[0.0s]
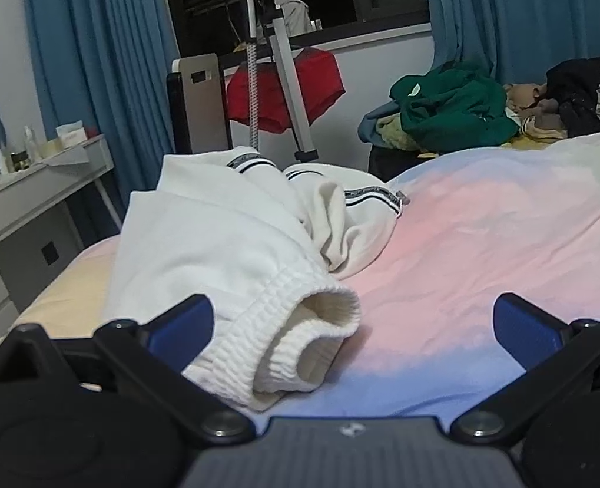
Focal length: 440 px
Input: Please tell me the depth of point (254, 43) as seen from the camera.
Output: 127cm
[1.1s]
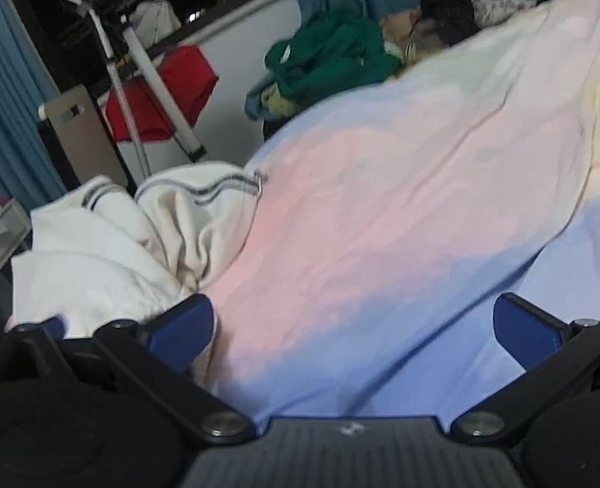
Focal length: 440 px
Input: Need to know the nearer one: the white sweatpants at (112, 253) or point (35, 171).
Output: the white sweatpants at (112, 253)
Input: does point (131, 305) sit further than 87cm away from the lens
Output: nope
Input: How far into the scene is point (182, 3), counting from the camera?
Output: 178cm
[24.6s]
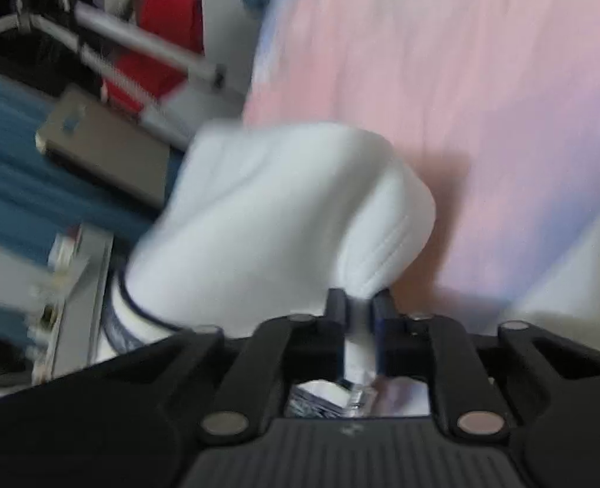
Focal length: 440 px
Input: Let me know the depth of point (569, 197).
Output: 13cm
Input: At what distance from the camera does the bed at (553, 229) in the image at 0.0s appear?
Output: 42cm
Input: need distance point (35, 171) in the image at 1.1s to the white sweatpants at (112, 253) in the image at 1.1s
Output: 188cm
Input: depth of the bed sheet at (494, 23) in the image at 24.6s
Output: 17cm
